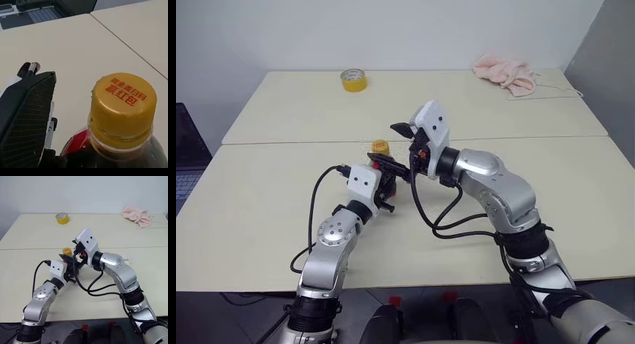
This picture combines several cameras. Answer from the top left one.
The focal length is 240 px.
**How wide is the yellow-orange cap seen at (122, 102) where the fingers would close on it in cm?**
Around 2.5 cm

